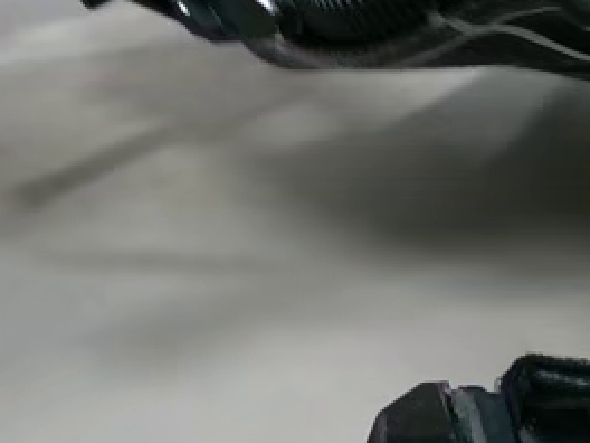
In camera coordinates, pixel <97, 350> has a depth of 182 mm.
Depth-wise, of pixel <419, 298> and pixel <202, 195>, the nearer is pixel <419, 298>.
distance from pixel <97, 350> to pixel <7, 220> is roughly 56 mm
